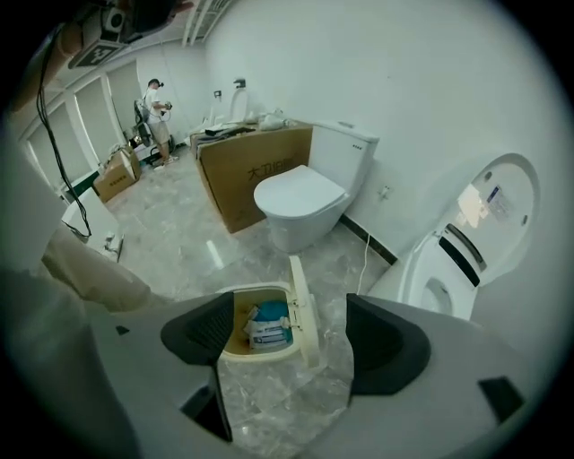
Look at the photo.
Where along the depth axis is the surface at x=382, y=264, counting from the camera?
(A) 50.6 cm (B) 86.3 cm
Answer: B
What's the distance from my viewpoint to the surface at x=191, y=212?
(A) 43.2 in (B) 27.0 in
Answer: A
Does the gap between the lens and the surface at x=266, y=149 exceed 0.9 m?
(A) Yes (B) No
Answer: B
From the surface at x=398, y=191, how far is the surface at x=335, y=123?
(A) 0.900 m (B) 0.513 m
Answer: B
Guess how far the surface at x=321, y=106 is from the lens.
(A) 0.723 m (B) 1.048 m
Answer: A
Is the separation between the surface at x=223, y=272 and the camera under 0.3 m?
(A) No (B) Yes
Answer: A
